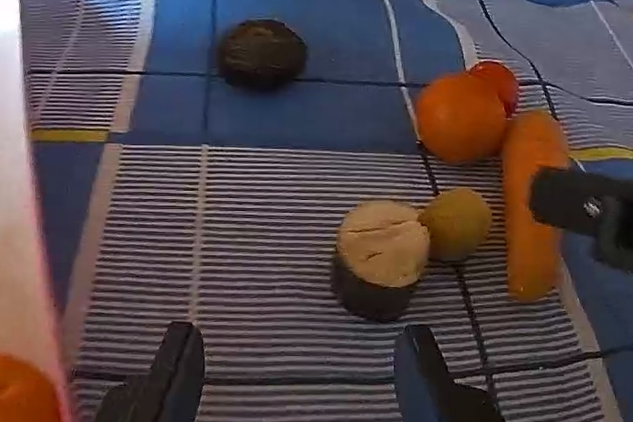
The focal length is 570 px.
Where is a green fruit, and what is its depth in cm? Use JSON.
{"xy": [456, 217], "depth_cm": 19.1}
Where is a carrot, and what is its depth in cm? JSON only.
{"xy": [532, 139], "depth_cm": 21.8}
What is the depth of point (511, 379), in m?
0.166
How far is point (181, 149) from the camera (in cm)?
23.2
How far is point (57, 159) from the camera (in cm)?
22.0
